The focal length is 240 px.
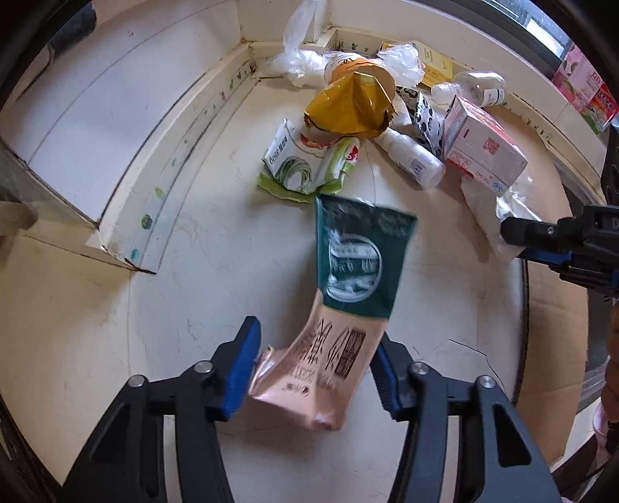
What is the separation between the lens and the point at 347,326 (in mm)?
90

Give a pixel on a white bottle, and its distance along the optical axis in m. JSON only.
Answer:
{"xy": [416, 159], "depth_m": 0.148}

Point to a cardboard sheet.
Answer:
(549, 317)

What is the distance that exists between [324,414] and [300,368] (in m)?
0.021

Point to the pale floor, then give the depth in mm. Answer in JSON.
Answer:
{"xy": [193, 270], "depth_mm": 142}

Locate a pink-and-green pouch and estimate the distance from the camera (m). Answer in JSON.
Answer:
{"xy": [344, 309], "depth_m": 0.093}

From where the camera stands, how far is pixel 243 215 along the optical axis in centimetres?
15.5

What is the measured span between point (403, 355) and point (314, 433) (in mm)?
78

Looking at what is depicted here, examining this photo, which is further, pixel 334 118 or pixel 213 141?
pixel 213 141

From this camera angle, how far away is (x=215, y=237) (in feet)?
0.491

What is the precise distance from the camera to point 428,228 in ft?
0.511

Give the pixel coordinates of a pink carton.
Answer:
[483,149]

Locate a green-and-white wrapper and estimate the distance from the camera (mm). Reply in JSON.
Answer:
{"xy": [306, 162], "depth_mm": 163}

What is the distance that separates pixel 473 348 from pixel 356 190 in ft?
0.464

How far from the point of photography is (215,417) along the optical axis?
6.1 cm

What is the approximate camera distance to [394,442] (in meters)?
0.110

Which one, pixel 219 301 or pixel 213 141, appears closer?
pixel 219 301

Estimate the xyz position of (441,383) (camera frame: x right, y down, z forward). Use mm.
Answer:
(45, 41, 64)

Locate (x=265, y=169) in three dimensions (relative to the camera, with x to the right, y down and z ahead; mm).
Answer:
(-29, -64, 154)

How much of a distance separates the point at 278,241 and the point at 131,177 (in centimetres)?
11.3

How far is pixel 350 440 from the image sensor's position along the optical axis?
11.2 cm

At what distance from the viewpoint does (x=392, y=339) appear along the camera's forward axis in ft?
0.432

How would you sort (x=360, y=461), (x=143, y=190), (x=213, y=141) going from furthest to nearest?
1. (x=213, y=141)
2. (x=143, y=190)
3. (x=360, y=461)
